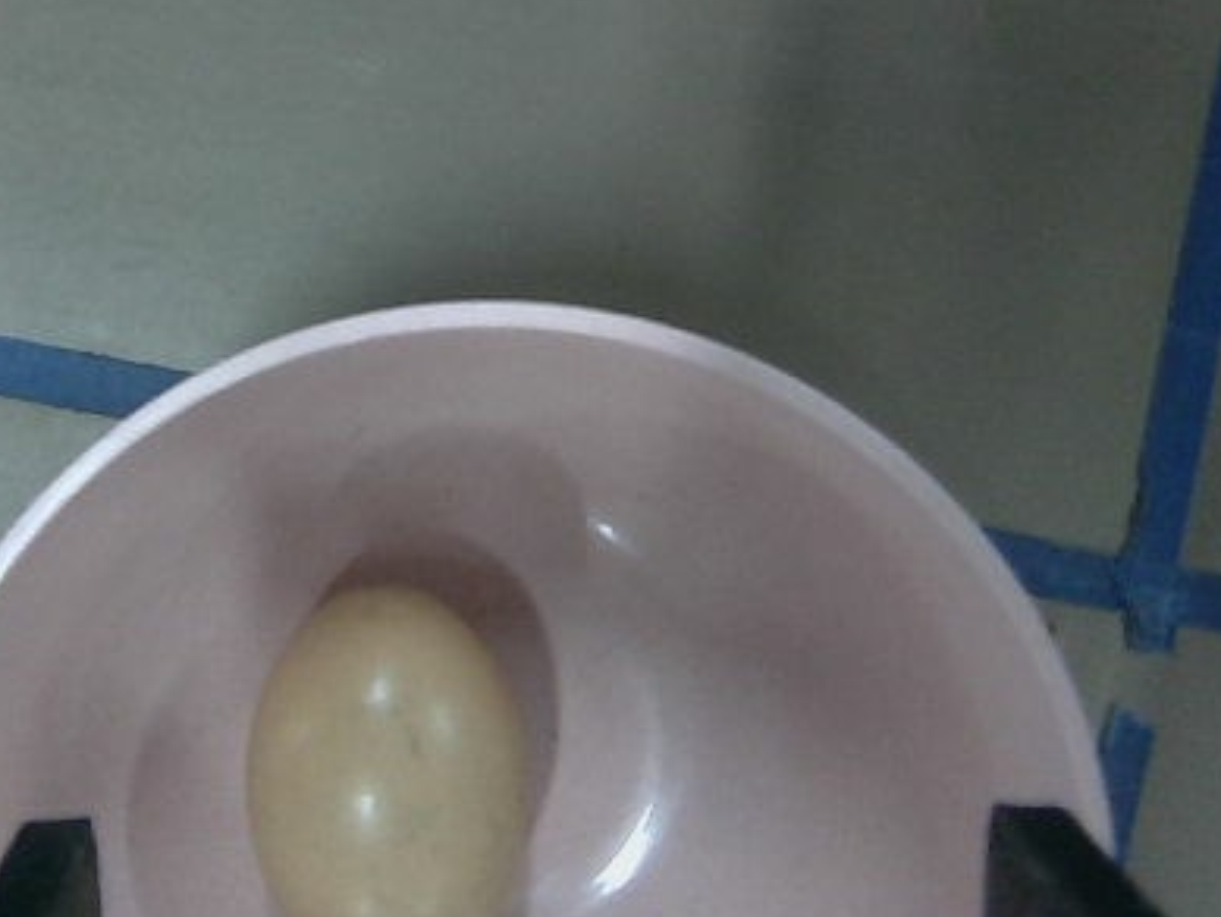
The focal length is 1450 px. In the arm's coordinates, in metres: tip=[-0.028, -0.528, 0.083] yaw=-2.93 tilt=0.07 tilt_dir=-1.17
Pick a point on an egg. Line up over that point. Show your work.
Egg: pixel (387, 727)
Spot straight below the gripper: (509, 712)
Offset right in the image ≈ -0.017 m
Offset up in the image ≈ 0.000 m
Image right, in the arm's axes = (cos(yaw), sin(yaw)) = (cos(-2.93), sin(-2.93)) = (-0.978, -0.210)
Image up, in the arm's axes = (-sin(yaw), cos(yaw)) = (0.210, -0.978)
Move = offset right × image right + offset up × image up = -0.017 × (-0.978, -0.210) + 0.000 × (0.210, -0.978) = (0.017, 0.004) m
New position = tip + move = (-0.028, -0.528) + (0.017, 0.004) = (-0.011, -0.524) m
Length of the move = √(0.017² + 0.004²) = 0.017 m
Already lined up (within 0.02 m)? 0.017 < 0.02, so yes
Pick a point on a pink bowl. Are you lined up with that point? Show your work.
Pink bowl: pixel (783, 670)
Spot straight below the gripper: (509, 712)
Offset right in the image ≈ 0.043 m
Offset up in the image ≈ 0.003 m
Image right, in the arm's axes = (cos(yaw), sin(yaw)) = (cos(-2.93), sin(-2.93)) = (-0.978, -0.210)
Image up, in the arm's axes = (-sin(yaw), cos(yaw)) = (0.210, -0.978)
Move = offset right × image right + offset up × image up = 0.043 × (-0.978, -0.210) + 0.003 × (0.210, -0.978) = (-0.041, -0.012) m
New position = tip + move = (-0.028, -0.528) + (-0.041, -0.012) = (-0.069, -0.540) m
Length of the move = √((-0.041)² + (-0.012)²) = 0.043 m
Lined up (within 0.02 m)? 0.043 ≥ 0.02, so no
